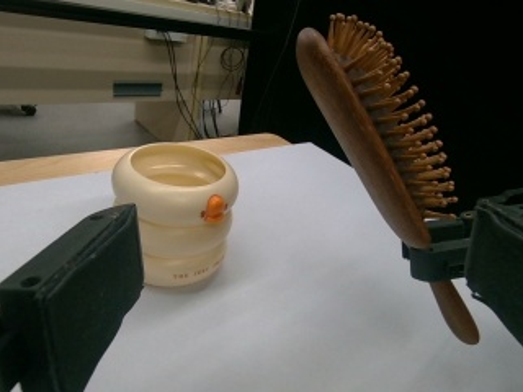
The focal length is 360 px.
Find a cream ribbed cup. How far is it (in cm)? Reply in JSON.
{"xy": [174, 177], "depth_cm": 32.8}
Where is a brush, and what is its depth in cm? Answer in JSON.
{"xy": [348, 62], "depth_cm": 15.9}
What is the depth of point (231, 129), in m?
2.144
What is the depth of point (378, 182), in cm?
16.6
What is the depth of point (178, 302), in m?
0.296
